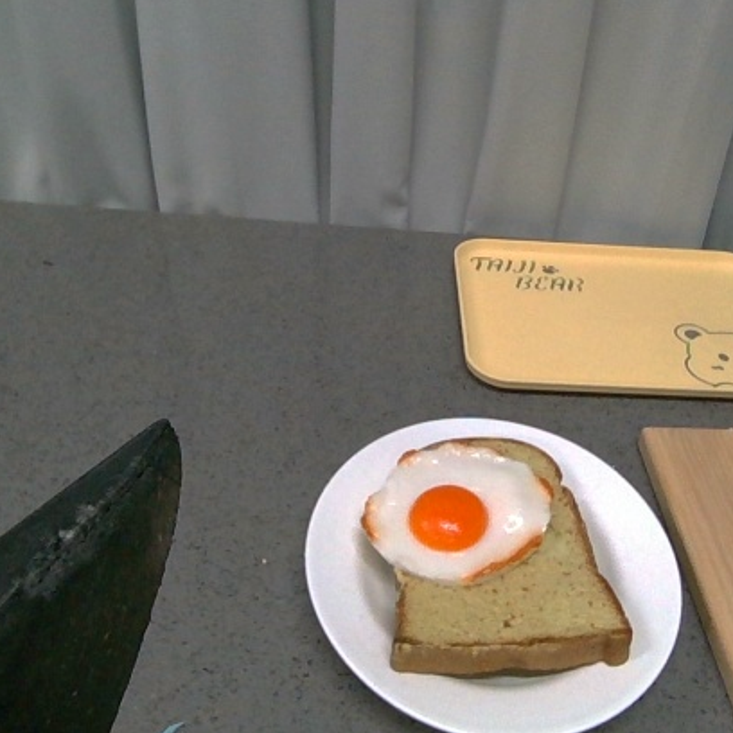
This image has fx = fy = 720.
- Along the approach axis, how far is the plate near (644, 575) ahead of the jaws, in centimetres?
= 18.0
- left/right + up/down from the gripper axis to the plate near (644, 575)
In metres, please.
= right 0.115 / down 0.242
